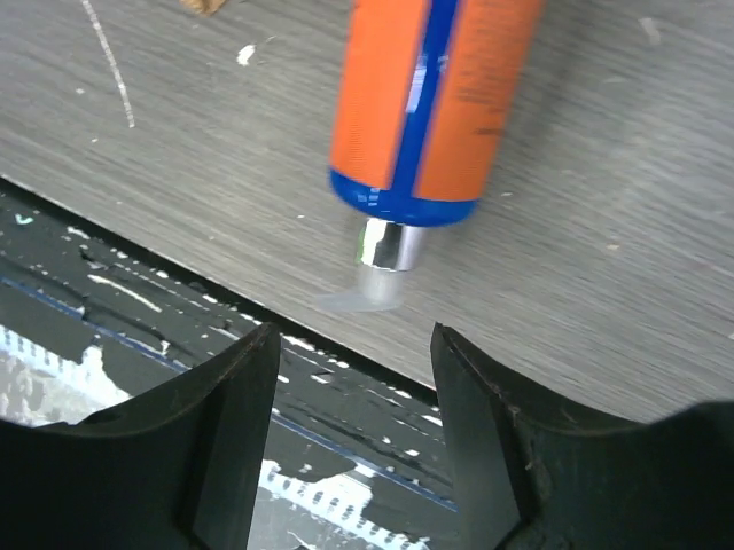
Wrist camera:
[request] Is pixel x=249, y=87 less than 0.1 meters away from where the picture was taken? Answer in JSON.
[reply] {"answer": false}
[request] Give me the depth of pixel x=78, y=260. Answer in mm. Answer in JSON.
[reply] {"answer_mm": 264}
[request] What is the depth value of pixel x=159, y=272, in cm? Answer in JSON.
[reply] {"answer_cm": 25.1}
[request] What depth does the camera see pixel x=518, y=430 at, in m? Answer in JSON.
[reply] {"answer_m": 0.068}
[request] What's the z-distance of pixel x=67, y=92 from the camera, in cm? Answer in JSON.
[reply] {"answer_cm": 21.9}
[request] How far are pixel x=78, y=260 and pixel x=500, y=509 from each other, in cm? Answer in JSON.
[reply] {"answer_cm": 27.2}
